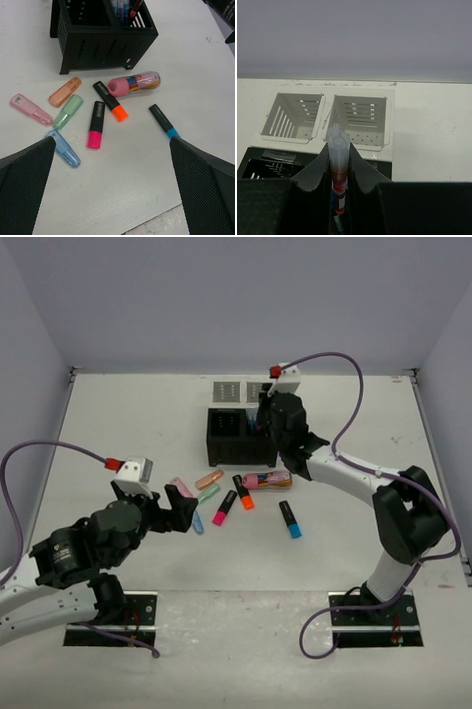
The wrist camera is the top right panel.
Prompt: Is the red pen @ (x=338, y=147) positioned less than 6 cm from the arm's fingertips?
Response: yes

